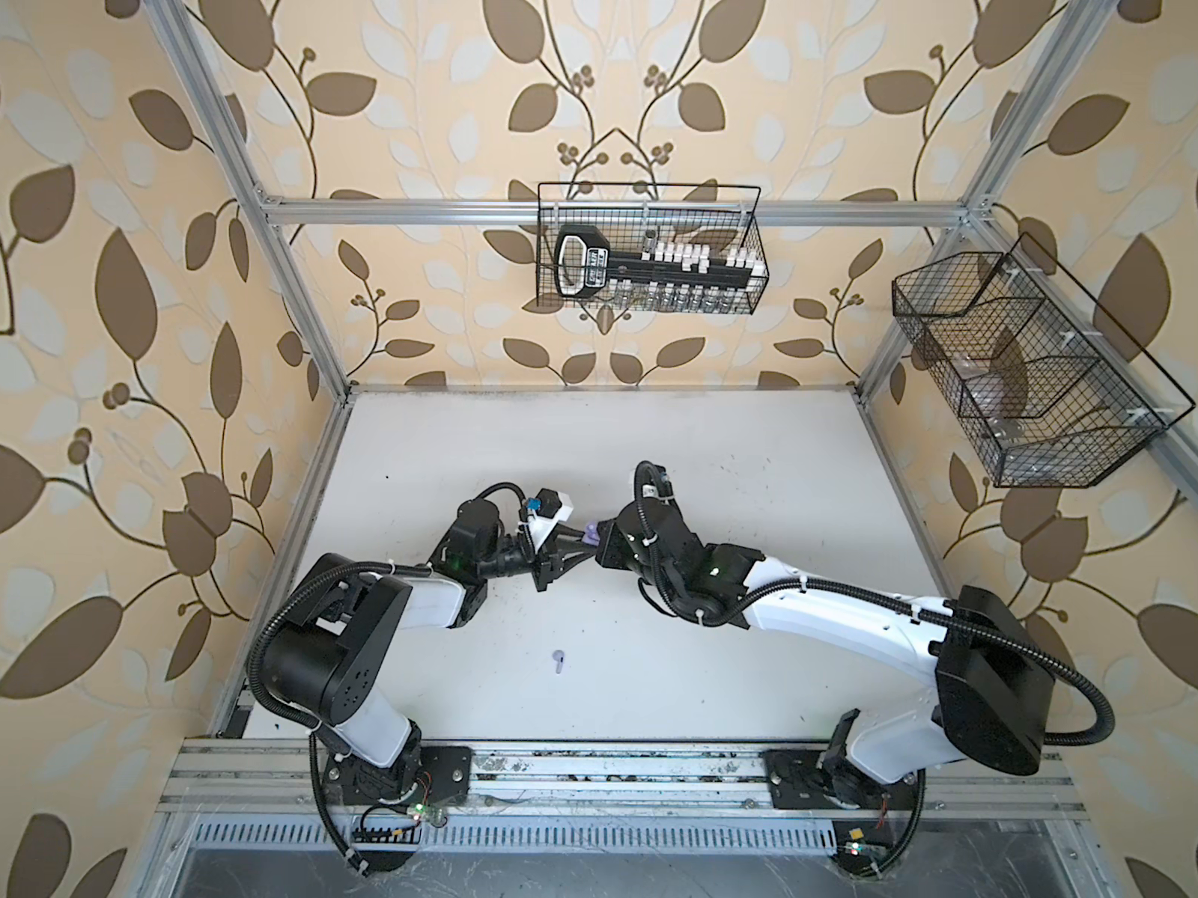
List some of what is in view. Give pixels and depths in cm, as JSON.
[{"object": "aluminium base rail", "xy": [990, 780], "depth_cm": 76.4}]
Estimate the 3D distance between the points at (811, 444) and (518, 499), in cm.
68.4
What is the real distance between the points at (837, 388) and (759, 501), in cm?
38.8
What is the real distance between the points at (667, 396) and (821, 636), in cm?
75.6
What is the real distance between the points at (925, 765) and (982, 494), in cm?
55.4
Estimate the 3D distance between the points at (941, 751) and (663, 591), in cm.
29.5
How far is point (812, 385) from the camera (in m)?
1.247
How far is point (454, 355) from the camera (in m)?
1.203
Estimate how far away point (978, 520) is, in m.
0.935
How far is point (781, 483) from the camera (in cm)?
106.2
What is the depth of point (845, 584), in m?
0.508
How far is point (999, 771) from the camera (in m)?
0.454
